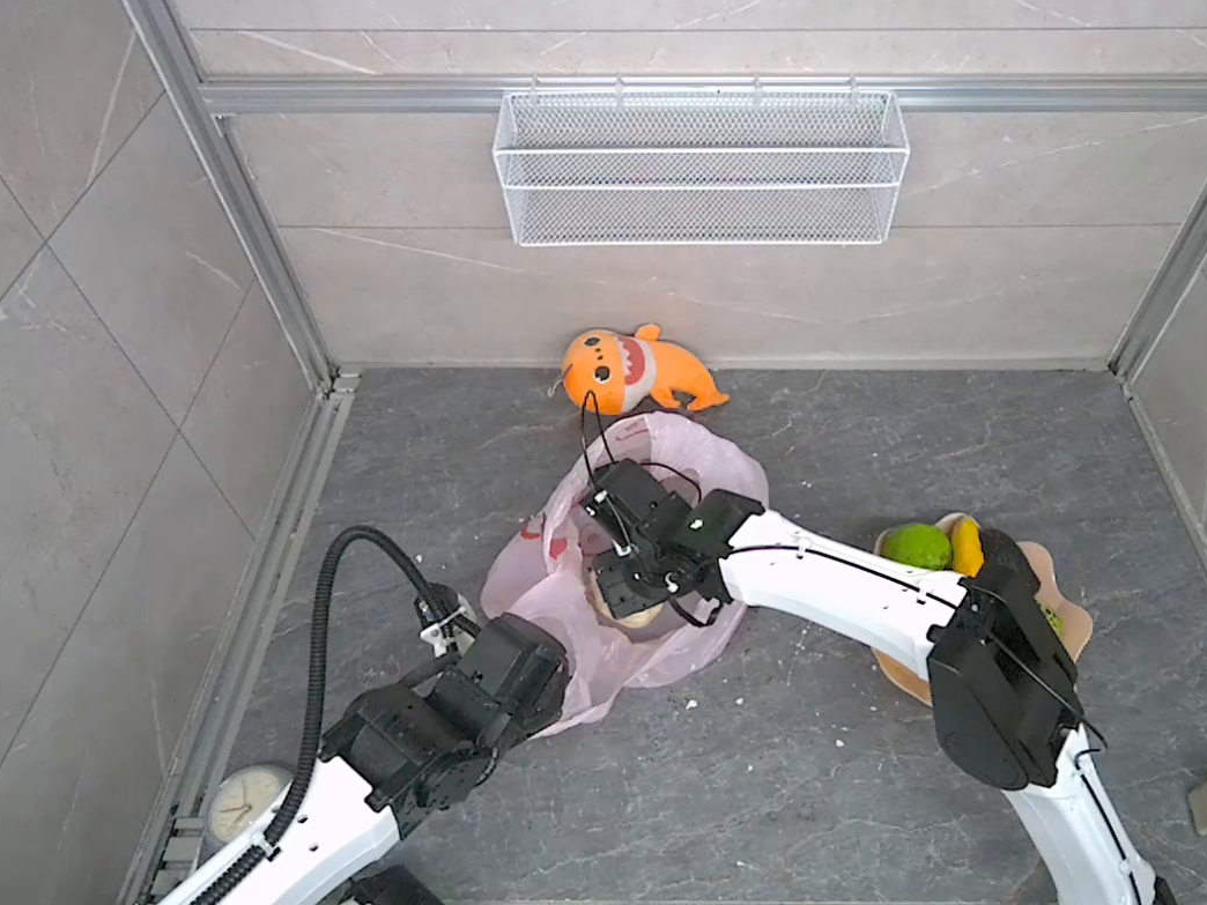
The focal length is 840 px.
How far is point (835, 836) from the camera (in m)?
0.827
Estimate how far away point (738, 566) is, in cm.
63.3
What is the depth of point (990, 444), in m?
1.153
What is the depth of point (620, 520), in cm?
72.5
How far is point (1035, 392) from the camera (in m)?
1.212
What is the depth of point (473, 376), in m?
1.231
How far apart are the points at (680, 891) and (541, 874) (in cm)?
13.3
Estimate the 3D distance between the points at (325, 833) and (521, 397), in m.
0.777
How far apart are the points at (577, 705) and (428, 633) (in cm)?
16.2
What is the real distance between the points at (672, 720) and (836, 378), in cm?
55.9
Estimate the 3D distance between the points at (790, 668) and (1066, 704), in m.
0.398
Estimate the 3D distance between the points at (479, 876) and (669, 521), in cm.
40.3
